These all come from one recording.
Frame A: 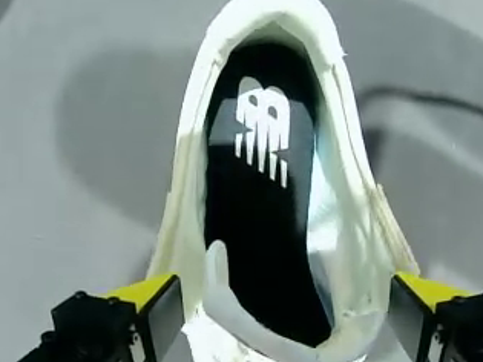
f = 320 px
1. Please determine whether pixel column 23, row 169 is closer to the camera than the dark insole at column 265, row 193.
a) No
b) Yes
a)
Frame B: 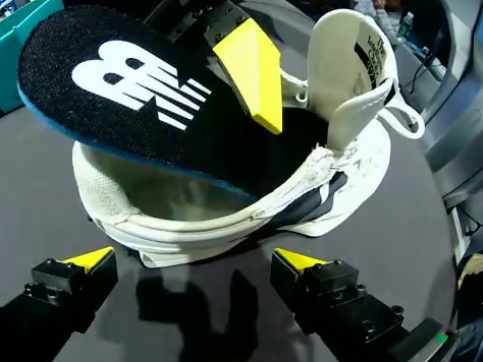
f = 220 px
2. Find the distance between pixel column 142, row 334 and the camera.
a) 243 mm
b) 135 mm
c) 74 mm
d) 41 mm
b)
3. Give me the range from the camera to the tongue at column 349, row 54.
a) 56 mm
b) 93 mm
b)
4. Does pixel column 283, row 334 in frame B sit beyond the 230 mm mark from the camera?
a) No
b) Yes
a)
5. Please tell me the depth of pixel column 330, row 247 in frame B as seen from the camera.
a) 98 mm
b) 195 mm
b)
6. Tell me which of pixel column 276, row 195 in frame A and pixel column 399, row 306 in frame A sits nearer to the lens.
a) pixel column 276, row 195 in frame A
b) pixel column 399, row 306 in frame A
b)
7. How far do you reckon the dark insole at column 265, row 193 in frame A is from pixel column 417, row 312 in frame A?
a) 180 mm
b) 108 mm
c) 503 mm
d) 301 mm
b)
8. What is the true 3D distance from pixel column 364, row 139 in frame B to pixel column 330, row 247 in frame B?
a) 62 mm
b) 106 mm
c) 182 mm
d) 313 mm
b)
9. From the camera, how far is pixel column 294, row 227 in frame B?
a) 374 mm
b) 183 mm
b)
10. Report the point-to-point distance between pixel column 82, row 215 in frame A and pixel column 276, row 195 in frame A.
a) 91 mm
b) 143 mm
b)
